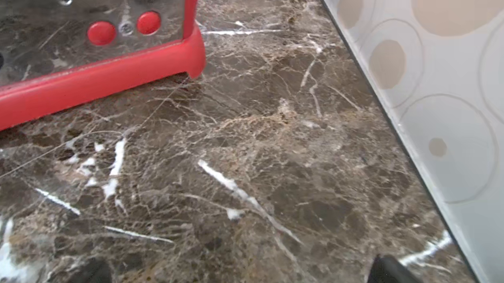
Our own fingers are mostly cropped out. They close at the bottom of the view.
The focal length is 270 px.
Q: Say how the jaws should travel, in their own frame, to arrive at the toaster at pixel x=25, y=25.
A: 10.6 cm to the left / 6.7 cm up / 7.2 cm forward
